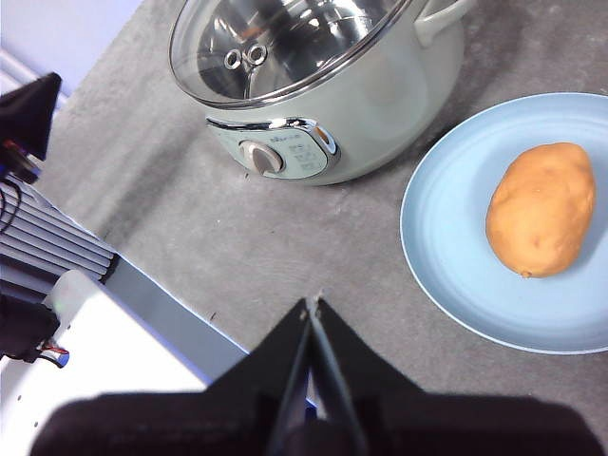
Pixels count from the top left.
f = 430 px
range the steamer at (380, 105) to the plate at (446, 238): 0.117 m
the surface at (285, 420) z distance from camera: 0.084 m
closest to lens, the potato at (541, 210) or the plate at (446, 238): the potato
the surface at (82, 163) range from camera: 0.646 m
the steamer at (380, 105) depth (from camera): 0.326 m
